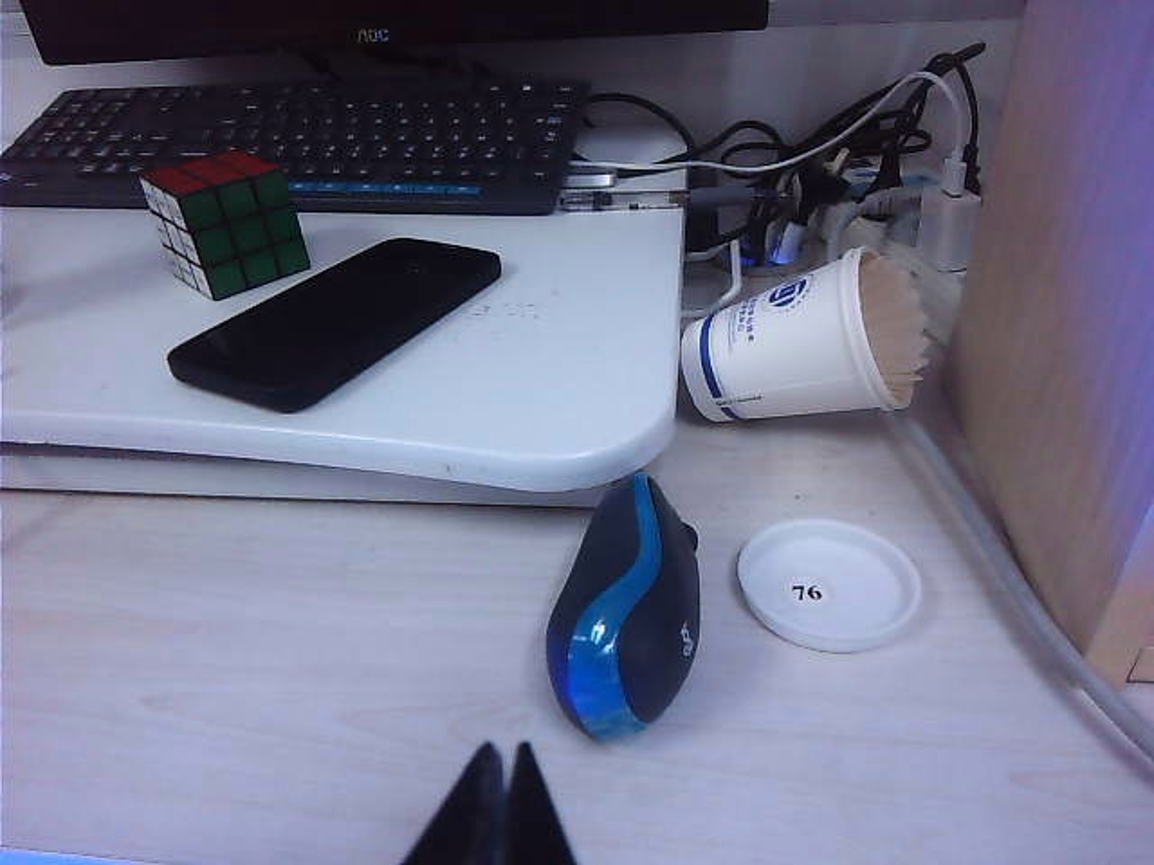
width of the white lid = 7.1 cm
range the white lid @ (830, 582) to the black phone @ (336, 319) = 25.4 cm
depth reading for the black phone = 39.3 cm
